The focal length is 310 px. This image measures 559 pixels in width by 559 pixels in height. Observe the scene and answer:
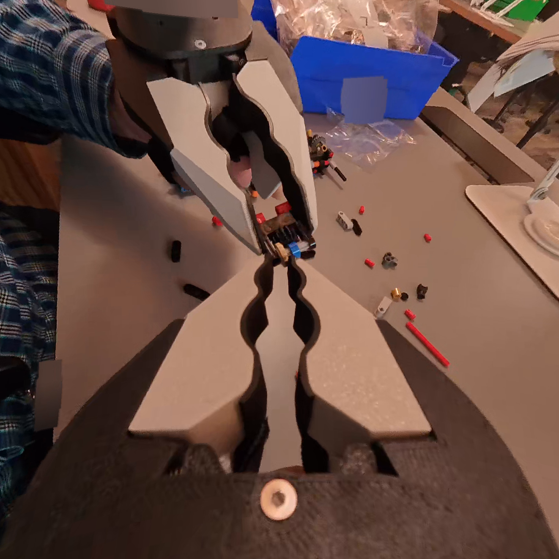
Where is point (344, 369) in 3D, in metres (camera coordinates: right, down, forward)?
(0.016, 0.023, 0.077)

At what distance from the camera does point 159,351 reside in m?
0.082

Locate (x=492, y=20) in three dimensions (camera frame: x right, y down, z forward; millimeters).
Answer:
(1071, -1296, 1575)

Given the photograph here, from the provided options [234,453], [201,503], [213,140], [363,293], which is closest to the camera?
[201,503]

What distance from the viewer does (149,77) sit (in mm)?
158

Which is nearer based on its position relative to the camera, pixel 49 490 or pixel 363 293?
pixel 49 490

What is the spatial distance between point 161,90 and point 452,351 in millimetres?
293

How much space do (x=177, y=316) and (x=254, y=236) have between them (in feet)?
0.419

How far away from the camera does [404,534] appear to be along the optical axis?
44 millimetres

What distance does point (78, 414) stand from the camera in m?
0.066

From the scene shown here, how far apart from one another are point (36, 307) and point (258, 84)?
0.235 metres

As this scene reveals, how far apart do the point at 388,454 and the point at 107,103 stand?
305mm

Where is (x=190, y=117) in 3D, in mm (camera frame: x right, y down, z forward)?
(-44, -79, 154)

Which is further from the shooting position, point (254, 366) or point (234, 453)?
point (234, 453)

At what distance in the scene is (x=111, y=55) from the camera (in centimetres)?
15.9

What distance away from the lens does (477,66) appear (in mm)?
3162

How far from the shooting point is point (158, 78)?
15.9 cm

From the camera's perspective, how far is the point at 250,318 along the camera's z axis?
0.317 ft

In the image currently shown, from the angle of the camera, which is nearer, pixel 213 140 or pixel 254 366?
pixel 254 366

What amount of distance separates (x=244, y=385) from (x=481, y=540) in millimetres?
49

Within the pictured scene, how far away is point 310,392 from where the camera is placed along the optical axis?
2.80 inches

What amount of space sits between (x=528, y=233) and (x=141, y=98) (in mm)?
480

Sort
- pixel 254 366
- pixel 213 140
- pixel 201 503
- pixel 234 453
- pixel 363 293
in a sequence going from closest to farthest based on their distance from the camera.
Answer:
pixel 201 503 < pixel 254 366 < pixel 213 140 < pixel 234 453 < pixel 363 293
